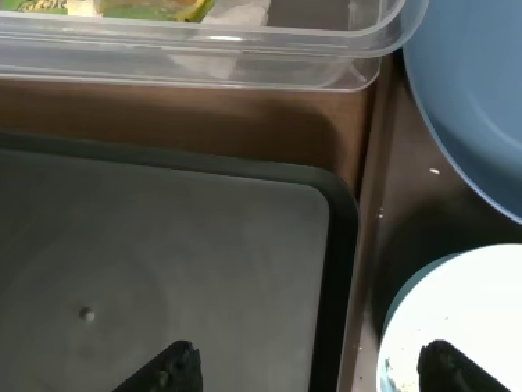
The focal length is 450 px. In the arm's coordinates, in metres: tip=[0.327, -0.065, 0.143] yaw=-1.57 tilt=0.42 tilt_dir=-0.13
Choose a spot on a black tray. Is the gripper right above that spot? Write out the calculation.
Black tray: pixel (31, 232)
Going straight down, the gripper lands at: (289, 256)
Gap right in the image: about -0.137 m
Gap up in the image: about 0.012 m
Image right, in the arm's axes = (cos(yaw), sin(yaw)) = (cos(-1.57), sin(-1.57)) = (0.001, -1.000)
Image up, in the arm's axes = (-sin(yaw), cos(yaw)) = (1.000, 0.001)
Move = gap right * image right + gap up * image up = -0.137 * (0.001, -1.000) + 0.012 * (1.000, 0.001) = (0.012, 0.137) m
Target = tip + move = (0.327, -0.065) + (0.012, 0.137) = (0.339, 0.072) m
Distance to move = sqrt(0.012^2 + 0.137^2) = 0.138 m
Lined up (within 0.02 m)? 0.138 >= 0.02, so no
